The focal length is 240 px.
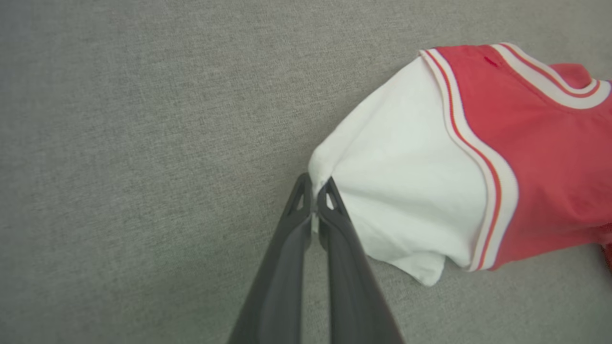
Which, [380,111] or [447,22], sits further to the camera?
[447,22]

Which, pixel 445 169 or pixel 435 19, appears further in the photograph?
pixel 435 19

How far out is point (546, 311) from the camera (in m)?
0.166

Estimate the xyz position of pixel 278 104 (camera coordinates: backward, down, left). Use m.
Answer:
(-0.147, -0.038, 0.017)

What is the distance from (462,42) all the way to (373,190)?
6.39 inches

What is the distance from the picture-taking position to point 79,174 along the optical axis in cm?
12.0

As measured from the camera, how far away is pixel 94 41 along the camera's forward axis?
0.136m

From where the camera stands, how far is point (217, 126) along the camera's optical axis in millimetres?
138

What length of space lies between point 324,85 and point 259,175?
74 mm

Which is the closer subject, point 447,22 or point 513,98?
point 513,98

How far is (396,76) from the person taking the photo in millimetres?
160

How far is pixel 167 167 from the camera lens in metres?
0.128

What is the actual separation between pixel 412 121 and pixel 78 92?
202mm

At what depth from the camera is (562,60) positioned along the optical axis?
218 mm

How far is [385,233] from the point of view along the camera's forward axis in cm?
13.2

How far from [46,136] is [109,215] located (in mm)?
57

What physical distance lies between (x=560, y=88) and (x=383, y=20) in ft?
0.519

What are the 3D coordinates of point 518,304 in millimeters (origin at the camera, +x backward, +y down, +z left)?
(-160, 102, -154)

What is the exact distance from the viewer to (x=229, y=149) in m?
0.136

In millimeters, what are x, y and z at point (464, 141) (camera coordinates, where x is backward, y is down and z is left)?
(-154, -16, -106)

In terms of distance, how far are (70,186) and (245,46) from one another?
0.128 m

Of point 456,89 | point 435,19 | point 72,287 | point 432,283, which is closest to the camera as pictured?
point 72,287

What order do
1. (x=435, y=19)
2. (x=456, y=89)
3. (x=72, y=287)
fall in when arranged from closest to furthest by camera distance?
1. (x=72, y=287)
2. (x=456, y=89)
3. (x=435, y=19)
